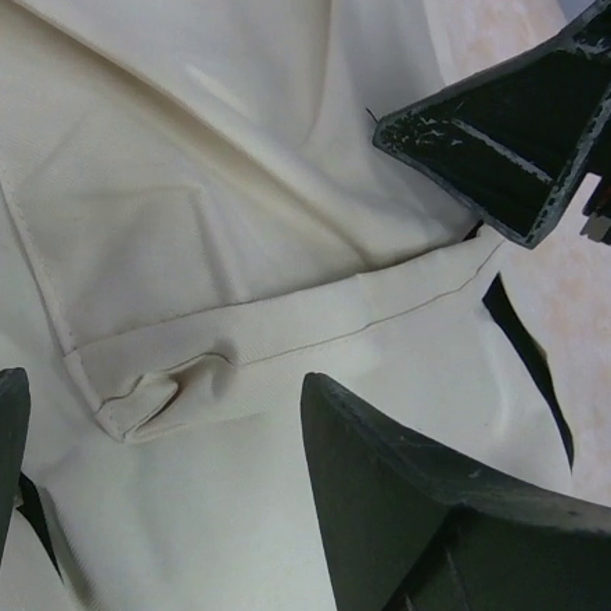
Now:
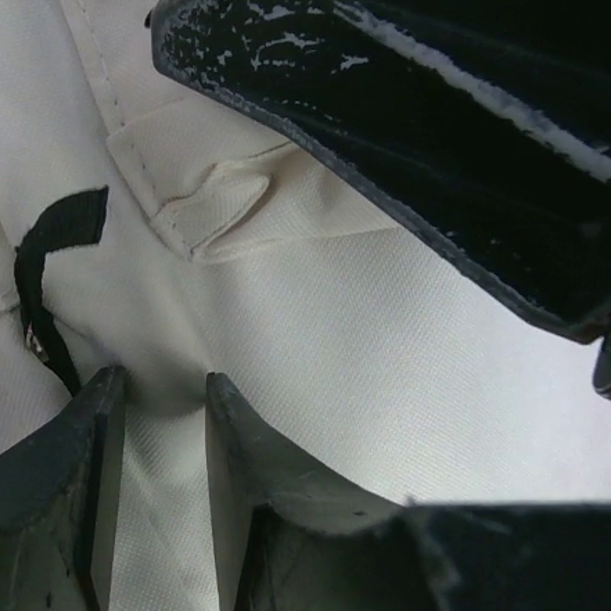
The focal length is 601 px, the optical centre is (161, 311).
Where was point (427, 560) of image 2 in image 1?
on the gripper
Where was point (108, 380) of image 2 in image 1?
on the gripper
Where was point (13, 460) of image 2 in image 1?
on the gripper
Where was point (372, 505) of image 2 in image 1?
on the gripper
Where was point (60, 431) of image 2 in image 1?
on the gripper
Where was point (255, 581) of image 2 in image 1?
on the gripper
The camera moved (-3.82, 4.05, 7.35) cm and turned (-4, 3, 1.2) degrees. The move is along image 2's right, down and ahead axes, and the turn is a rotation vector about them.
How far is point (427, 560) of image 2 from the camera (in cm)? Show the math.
In image 1: it moves with the camera, so can't triangulate
Depth ≈ 3.2 cm
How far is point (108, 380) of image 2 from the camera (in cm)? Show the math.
In image 1: it moves with the camera, so can't triangulate
Depth ≈ 13.3 cm
